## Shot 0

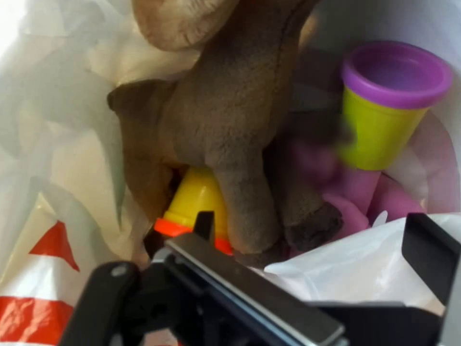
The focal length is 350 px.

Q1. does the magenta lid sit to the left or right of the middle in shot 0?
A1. right

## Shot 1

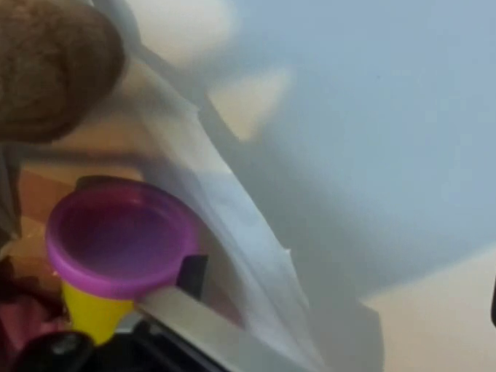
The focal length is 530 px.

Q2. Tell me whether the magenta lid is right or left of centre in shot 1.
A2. left

